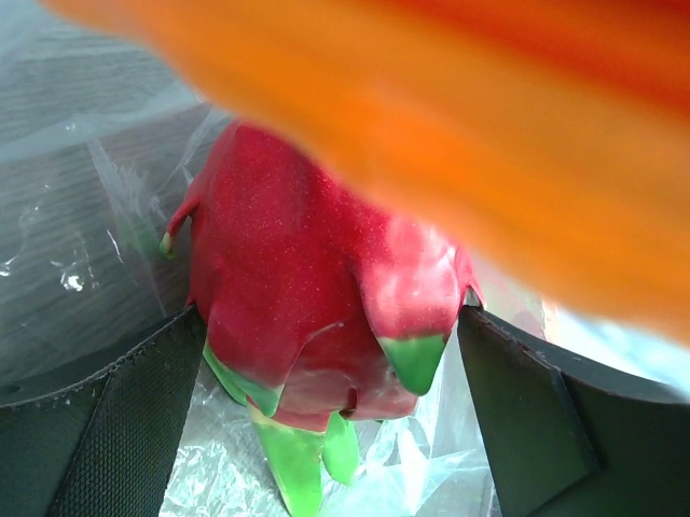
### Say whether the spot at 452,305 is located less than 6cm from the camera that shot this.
No.

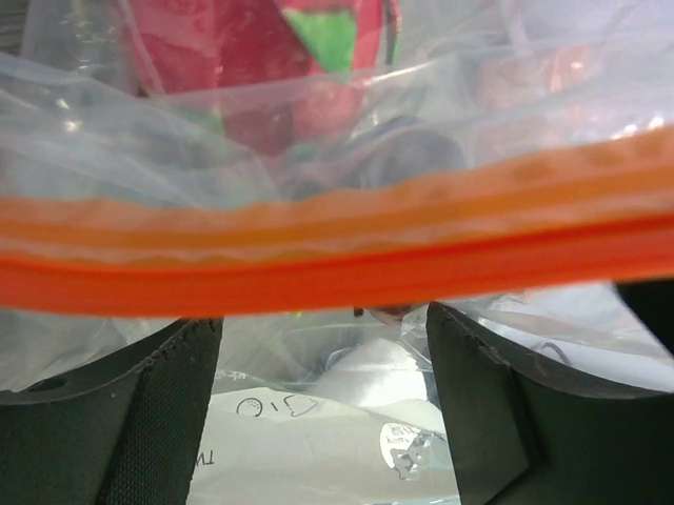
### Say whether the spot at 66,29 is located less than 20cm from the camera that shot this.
Yes.

